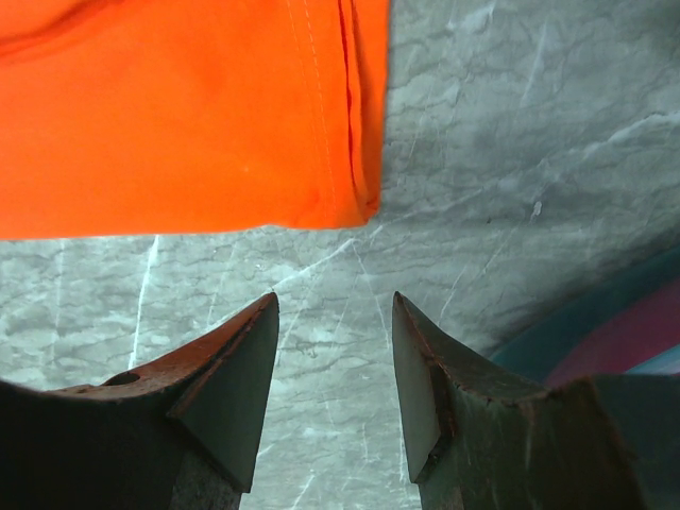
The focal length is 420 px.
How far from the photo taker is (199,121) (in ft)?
0.530

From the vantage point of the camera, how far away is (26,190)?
0.177 m

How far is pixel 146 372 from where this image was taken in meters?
0.081

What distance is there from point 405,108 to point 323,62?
37 mm

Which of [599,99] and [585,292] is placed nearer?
[599,99]

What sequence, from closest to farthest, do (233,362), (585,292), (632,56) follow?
1. (233,362)
2. (632,56)
3. (585,292)

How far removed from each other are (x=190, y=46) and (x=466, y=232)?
5.33 inches

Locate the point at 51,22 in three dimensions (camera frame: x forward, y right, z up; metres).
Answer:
(0.143, -0.103, 0.080)

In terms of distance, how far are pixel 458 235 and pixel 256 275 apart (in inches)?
3.85

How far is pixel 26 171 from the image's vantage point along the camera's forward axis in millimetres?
172

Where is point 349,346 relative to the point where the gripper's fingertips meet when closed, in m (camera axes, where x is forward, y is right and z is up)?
(0.076, 0.006, -0.032)

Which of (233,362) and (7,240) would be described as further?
(7,240)

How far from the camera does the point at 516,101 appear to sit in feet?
0.536

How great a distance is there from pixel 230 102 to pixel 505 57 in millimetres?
105

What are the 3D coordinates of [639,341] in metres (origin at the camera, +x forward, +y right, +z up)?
(0.176, 0.124, -0.038)

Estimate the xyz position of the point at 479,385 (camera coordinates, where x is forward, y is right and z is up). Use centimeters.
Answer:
(7.1, 2.3, -2.3)

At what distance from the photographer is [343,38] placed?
147 millimetres

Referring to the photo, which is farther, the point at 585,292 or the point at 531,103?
the point at 585,292

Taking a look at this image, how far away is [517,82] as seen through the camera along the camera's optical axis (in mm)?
160

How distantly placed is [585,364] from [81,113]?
0.782 feet

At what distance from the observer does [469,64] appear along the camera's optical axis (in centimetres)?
15.7

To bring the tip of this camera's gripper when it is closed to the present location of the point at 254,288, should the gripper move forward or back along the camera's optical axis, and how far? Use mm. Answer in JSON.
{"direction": "forward", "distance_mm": 57}

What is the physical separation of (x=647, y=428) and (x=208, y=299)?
7.91 inches

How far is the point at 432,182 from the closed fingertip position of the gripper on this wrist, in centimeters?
7.1

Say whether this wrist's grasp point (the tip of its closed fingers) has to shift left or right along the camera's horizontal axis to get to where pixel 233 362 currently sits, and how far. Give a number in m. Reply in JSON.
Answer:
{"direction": "left", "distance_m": 0.020}

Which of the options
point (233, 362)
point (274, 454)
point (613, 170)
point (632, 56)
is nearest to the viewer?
point (233, 362)

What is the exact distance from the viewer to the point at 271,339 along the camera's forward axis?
0.136m
